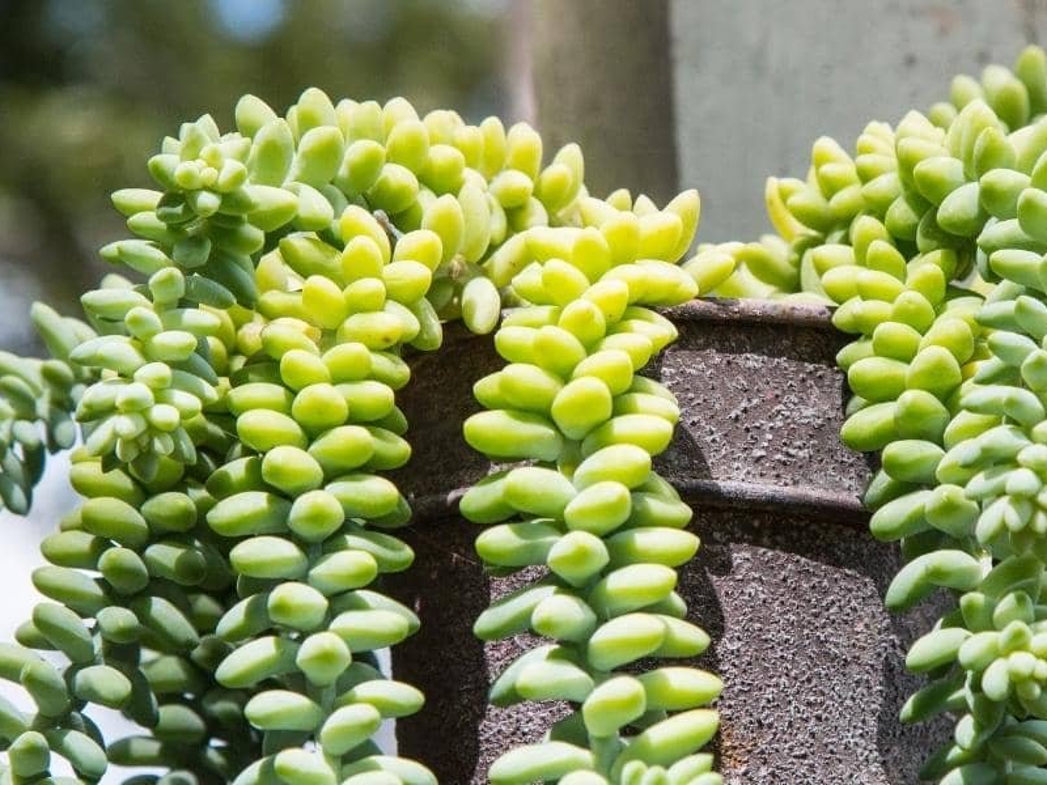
### What's the camera depth reading for the concrete planter, in millimetres? Digits only.
447

### What's the distance from my viewpoint to the spot at pixel (8,403), in millimetres? Digits only.
502

### Depth to the spot at pixel (559,183), please. (in millimetres) Digits only.
480

